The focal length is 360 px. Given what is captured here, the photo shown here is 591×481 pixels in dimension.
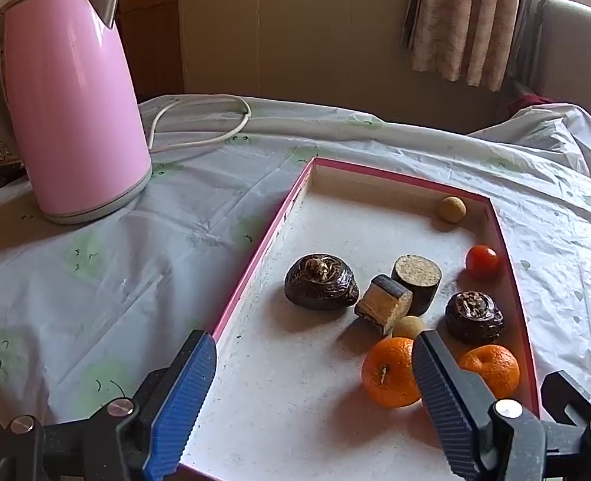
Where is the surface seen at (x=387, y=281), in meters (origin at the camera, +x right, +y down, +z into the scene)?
(0.058, 0.026, 0.221)

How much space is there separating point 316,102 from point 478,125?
648 millimetres

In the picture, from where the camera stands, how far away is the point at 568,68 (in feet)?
2.468

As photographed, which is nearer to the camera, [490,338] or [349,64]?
[490,338]

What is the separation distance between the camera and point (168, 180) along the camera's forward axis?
38.2cm

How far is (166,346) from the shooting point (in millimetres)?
218

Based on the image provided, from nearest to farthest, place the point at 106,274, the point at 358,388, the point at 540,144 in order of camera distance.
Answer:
the point at 358,388 < the point at 106,274 < the point at 540,144

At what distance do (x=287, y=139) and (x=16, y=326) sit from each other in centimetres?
36.5

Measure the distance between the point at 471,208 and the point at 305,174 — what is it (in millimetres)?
167

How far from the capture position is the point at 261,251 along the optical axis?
24.5 centimetres

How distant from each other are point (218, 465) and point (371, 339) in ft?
0.402

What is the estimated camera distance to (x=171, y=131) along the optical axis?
481 mm

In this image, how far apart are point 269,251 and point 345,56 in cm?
122.5

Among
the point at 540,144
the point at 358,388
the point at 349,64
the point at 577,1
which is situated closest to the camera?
the point at 358,388

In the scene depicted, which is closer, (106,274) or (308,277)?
(308,277)

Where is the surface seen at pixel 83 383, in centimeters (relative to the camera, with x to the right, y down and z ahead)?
(-13.7, 9.1, 19.1)

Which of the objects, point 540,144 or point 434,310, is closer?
point 434,310

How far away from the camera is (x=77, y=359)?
204 millimetres

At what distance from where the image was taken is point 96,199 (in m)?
0.316

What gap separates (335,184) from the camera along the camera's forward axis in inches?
13.93

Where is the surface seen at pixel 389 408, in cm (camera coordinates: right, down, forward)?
(5.3, 9.6, 18.6)

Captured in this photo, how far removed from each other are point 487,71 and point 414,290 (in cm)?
101.9

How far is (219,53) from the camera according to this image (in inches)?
57.13
